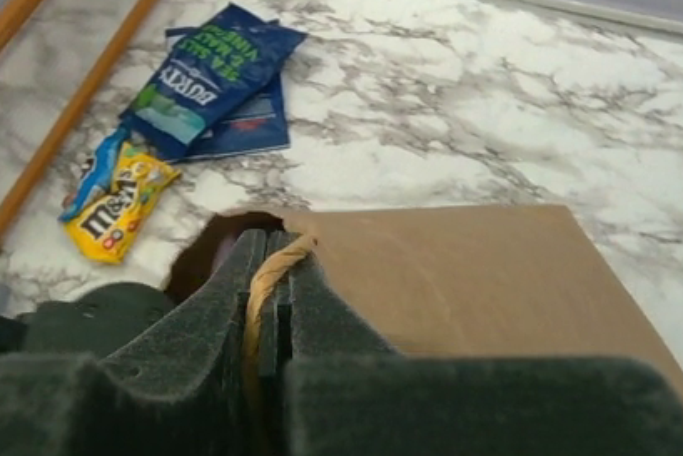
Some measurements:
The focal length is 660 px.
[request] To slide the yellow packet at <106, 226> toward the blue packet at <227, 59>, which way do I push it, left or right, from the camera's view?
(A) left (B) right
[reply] (B)
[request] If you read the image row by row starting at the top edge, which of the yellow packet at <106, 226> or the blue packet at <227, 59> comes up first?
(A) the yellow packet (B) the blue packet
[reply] (B)
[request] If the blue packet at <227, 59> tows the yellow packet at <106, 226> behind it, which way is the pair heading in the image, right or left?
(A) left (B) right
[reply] (B)
